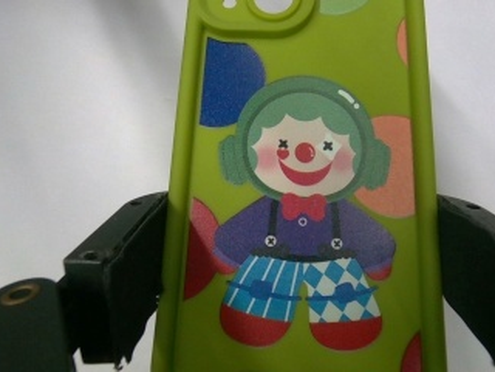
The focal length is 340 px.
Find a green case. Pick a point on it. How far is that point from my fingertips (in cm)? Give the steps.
Where the fingertips would meet: pixel (291, 205), depth ≈ 11.2 cm
Green case: pixel (302, 273), depth ≈ 8.0 cm
Forward = object depth − fingertip depth = 8.0 − 11.2 = -3.2 cm
Right of the fingertips ≈ 0.0 cm
Down from the fingertips ≈ 1.4 cm
Total distance = √(forward² + right² + down²) = √((-3.2)² + 0.0² + 1.4²) = 3.5 cm
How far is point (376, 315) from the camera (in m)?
0.077
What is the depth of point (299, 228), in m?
0.082
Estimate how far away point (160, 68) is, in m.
0.181
